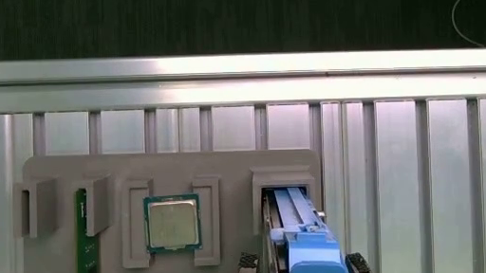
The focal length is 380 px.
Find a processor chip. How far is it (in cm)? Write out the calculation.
Pixel: (172, 220)
Opposite edges: (171, 195), (174, 250)
Span in pixels = √((174 − 171)² + (250 − 195)²) = 55 px
Actual span ≈ 3.6 cm
Depth = focal length × actual span ÷ span in pixels = 380 × 3.6 ÷ 55 = 24.9 cm
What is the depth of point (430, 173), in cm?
27.6
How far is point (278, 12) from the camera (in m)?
1.07
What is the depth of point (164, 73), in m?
0.27
